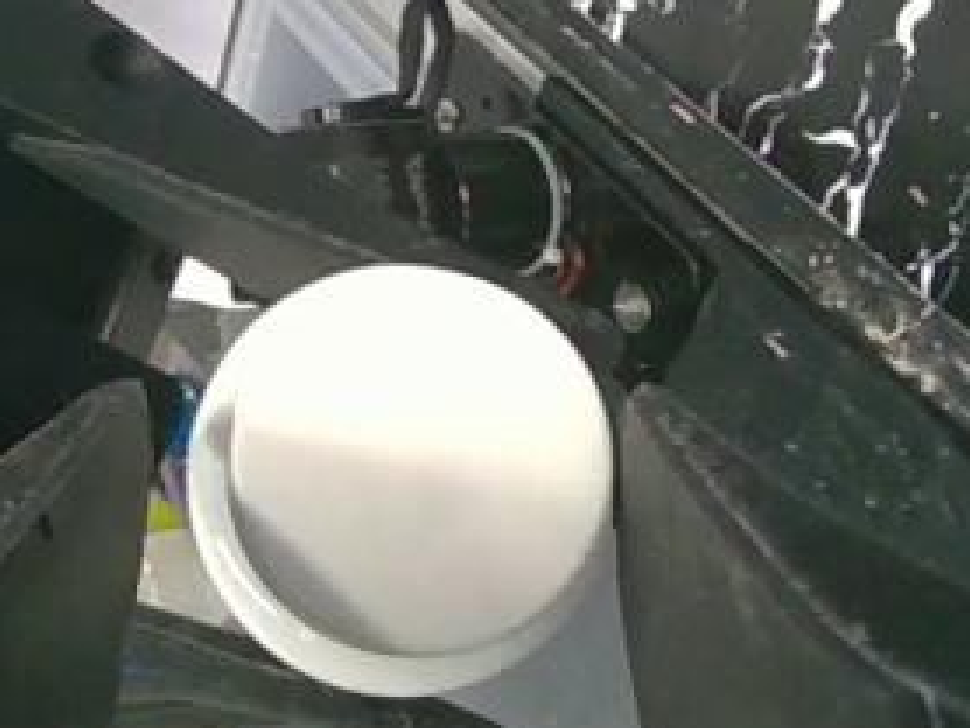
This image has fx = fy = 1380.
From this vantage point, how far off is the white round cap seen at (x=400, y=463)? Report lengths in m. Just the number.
0.144

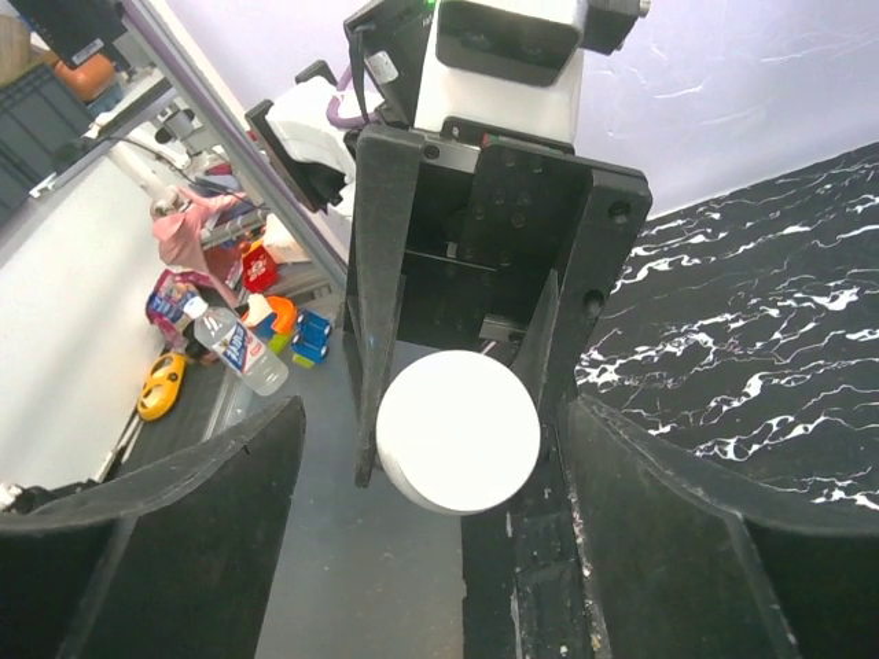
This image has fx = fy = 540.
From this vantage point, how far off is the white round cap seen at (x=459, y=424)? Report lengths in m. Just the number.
0.144

